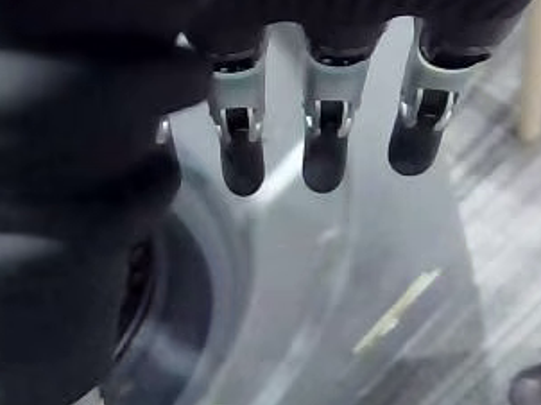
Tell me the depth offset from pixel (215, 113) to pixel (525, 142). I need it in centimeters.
It's 47.1 cm deeper.
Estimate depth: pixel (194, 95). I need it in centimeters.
6.6 cm.
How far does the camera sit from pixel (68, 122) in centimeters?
Roughly 5.1 cm.
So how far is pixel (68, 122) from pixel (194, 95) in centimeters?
Roughly 1.8 cm.
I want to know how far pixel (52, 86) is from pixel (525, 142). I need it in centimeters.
Close to 65.2 cm.
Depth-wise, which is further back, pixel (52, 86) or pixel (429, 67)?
Farther: pixel (429, 67)
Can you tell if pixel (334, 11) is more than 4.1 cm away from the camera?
yes
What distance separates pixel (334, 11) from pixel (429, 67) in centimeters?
roughly 4.9 cm
